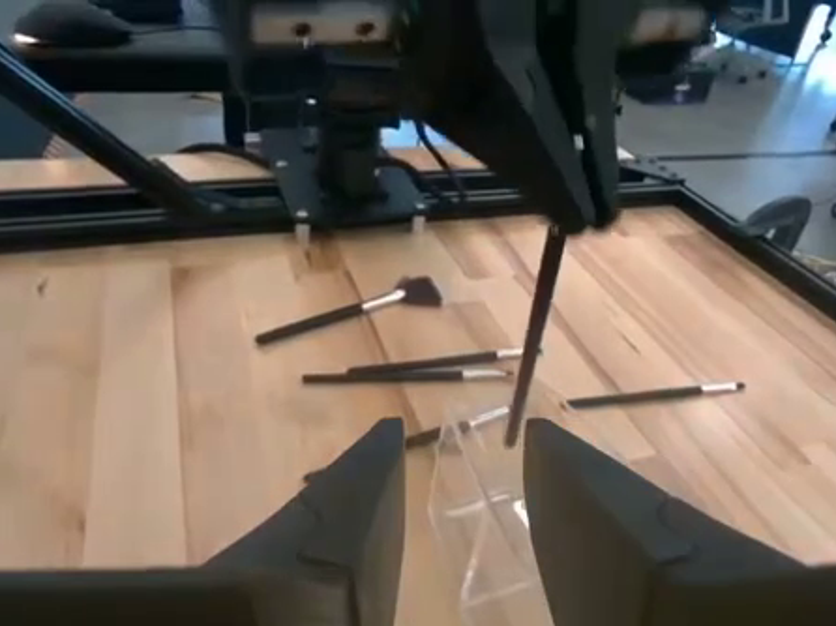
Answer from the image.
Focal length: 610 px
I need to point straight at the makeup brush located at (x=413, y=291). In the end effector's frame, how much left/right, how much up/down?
Left by 10 millimetres / down by 76 millimetres.

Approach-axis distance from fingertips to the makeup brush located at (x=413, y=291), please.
Approximately 368 millimetres.

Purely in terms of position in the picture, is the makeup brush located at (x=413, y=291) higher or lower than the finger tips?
Higher.

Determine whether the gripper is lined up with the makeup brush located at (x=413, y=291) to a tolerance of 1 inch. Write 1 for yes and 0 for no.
0

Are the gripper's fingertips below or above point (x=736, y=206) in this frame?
Below.

